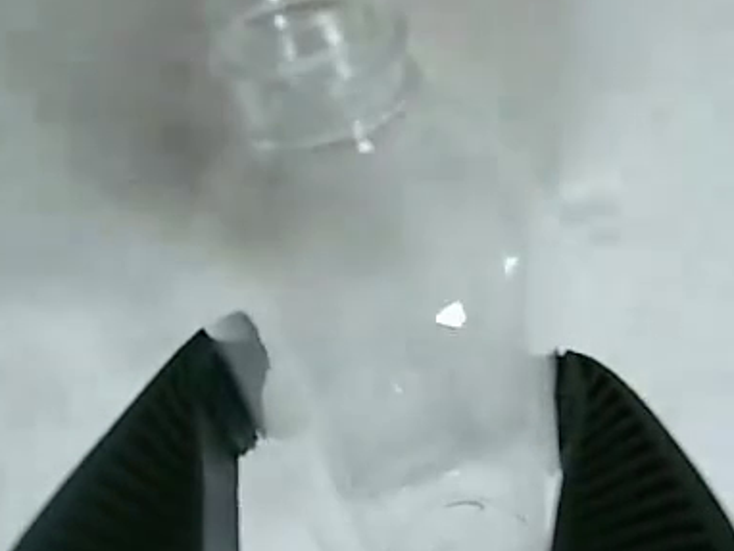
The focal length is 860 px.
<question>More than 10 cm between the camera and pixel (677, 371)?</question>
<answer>Yep.</answer>
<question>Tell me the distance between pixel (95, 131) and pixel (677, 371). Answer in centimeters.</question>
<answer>12.5</answer>
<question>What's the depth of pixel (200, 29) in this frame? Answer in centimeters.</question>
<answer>12.9</answer>
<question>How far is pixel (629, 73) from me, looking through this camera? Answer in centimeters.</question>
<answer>14.9</answer>
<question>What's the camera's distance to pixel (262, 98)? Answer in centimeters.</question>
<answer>13.6</answer>
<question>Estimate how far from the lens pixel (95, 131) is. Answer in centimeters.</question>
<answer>13.2</answer>
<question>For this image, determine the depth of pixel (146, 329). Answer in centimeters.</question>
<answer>14.8</answer>
